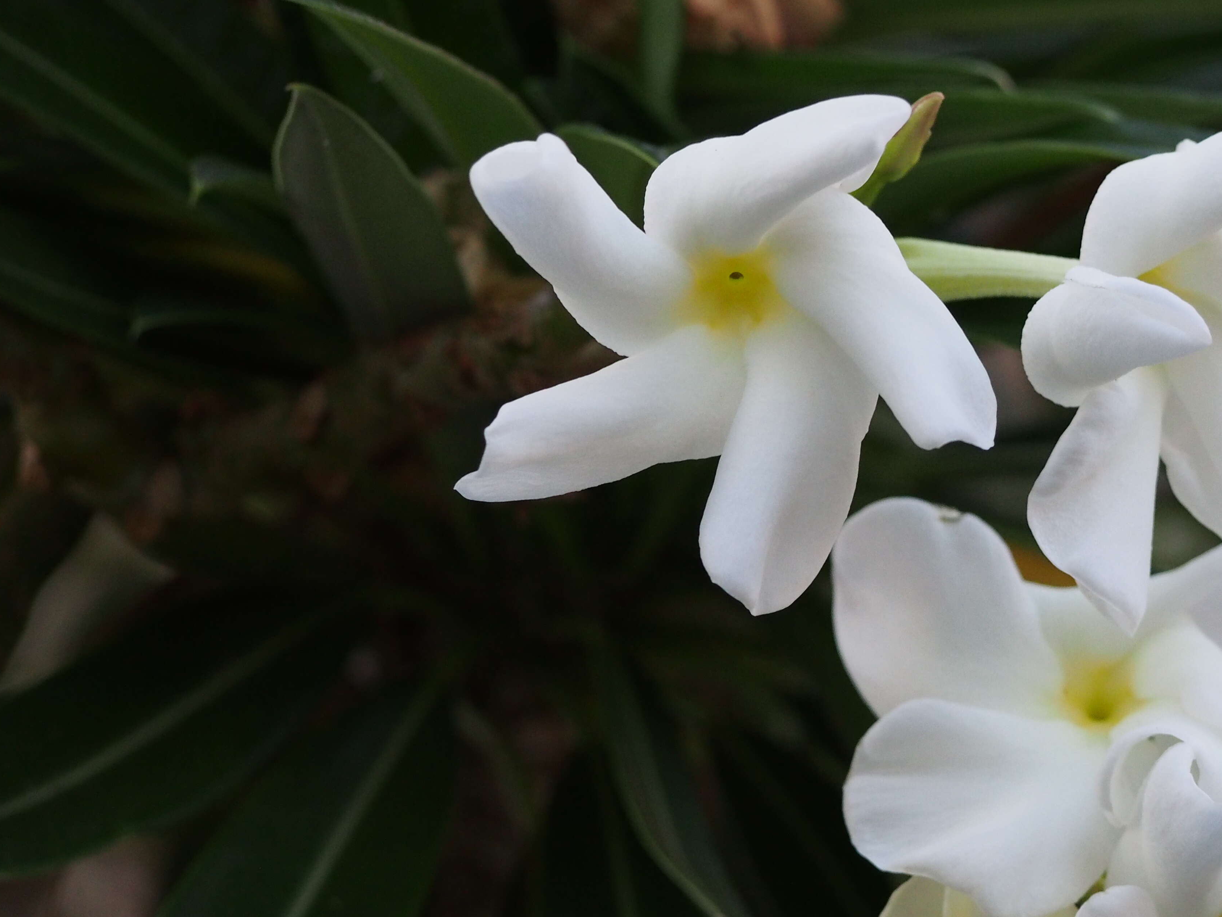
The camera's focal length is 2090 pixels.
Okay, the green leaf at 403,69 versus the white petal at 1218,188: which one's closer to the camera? The white petal.
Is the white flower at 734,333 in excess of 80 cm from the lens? No.
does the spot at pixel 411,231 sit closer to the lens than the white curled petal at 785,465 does No.
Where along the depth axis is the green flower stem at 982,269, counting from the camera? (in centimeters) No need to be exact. Approximately 36 cm.
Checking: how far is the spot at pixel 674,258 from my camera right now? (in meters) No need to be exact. Approximately 0.34 m.
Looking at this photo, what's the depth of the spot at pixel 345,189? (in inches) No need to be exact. Approximately 18 in.
